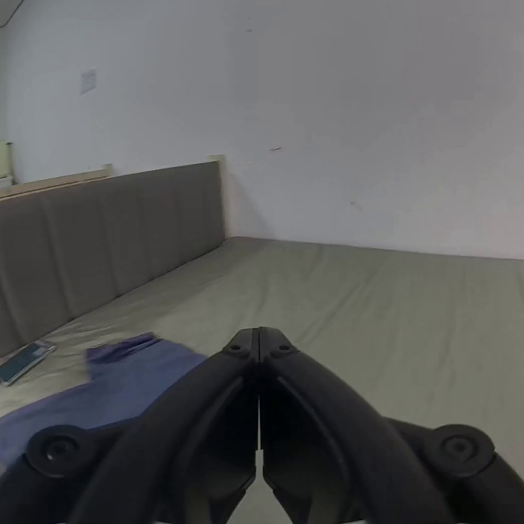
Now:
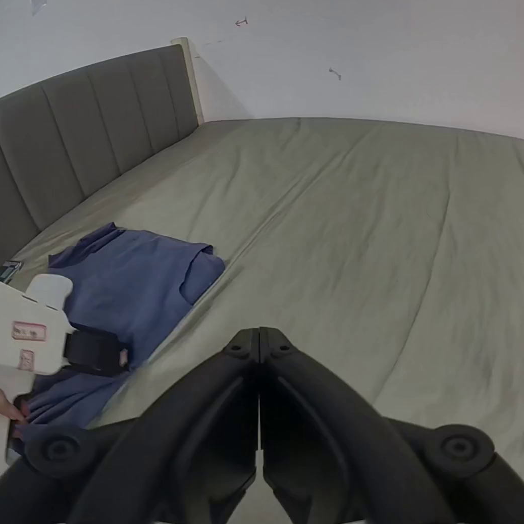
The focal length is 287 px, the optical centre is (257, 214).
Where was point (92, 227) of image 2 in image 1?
[131, 331]
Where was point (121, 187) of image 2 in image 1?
[155, 293]
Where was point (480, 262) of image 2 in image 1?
[473, 388]
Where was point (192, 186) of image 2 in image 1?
[225, 306]
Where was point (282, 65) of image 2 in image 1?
[309, 194]
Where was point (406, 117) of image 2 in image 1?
[417, 247]
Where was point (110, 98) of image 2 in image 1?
[153, 207]
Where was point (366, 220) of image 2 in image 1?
[380, 355]
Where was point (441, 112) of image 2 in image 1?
[449, 241]
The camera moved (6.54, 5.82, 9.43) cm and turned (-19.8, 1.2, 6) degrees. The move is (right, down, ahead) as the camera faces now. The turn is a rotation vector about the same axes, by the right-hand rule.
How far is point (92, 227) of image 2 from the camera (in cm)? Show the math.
In image 1: (131, 331)
Lens distortion: too large to triangulate
Estimated depth ≈ 57.3 cm
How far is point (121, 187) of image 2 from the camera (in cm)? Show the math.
In image 1: (155, 293)
Lens distortion: too large to triangulate
Estimated depth ≈ 73.3 cm
